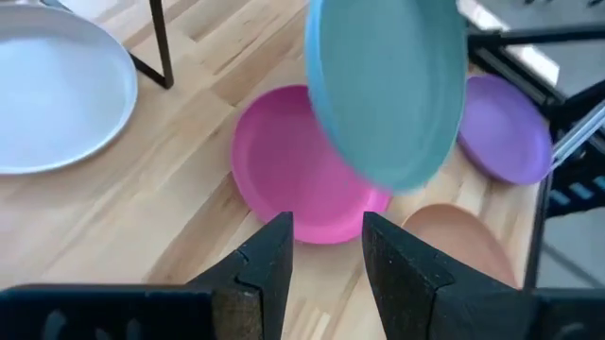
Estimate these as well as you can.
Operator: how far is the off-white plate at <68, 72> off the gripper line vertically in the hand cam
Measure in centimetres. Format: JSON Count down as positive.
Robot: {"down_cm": -4.6}
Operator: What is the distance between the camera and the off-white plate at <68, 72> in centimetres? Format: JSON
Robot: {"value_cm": 32.0}
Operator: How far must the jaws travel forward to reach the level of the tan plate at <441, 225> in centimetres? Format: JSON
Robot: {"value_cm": 26.3}
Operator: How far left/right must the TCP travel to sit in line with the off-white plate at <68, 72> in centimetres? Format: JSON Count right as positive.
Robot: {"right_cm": -26.0}
